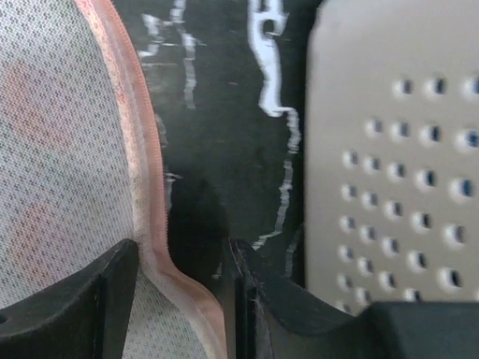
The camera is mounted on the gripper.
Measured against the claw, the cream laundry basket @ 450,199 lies right.
